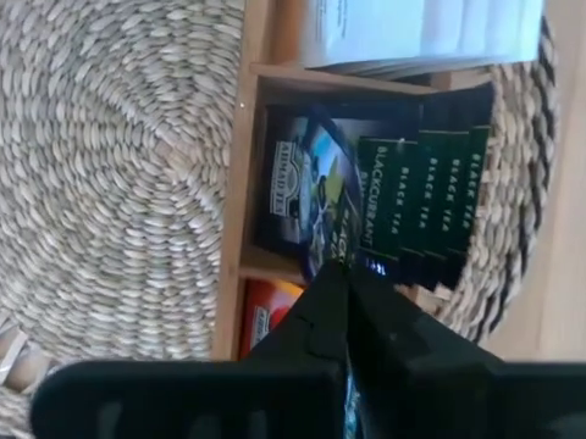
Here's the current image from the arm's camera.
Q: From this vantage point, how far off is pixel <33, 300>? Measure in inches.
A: Somewhere near 8.1 inches.
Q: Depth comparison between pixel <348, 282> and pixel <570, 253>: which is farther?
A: Pixel <570, 253> sits farther back.
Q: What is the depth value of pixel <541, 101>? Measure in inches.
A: 7.5 inches from the camera.
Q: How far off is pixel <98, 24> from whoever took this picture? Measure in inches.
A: I'd say 7.4 inches.
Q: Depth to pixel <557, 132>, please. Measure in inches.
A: Somewhere near 7.5 inches.
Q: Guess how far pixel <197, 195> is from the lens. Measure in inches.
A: Depth: 7.8 inches.
